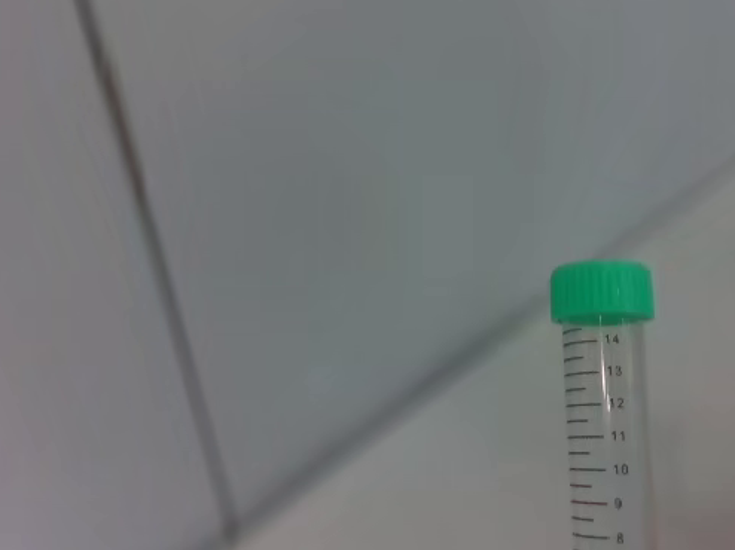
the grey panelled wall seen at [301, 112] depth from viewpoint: 35.1 cm
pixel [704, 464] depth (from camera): 44.3 cm
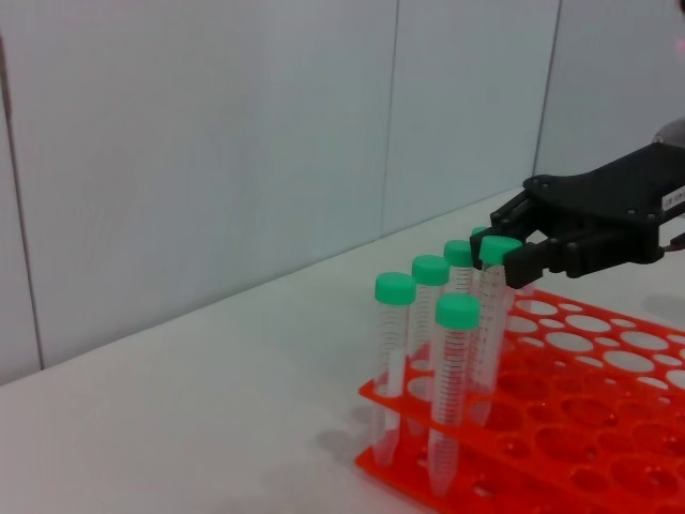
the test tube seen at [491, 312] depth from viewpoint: 35.0 cm
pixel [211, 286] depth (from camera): 56.5 cm
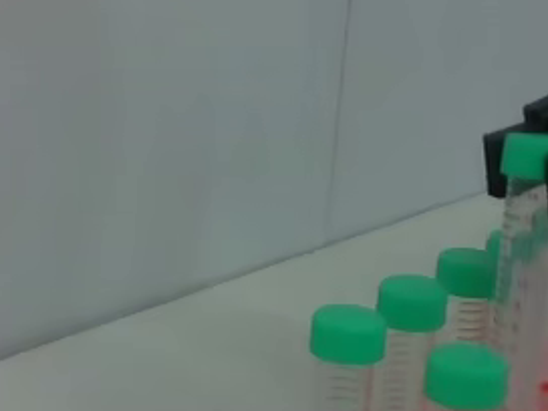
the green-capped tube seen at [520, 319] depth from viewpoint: 36.9 cm
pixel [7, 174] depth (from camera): 54.6 cm
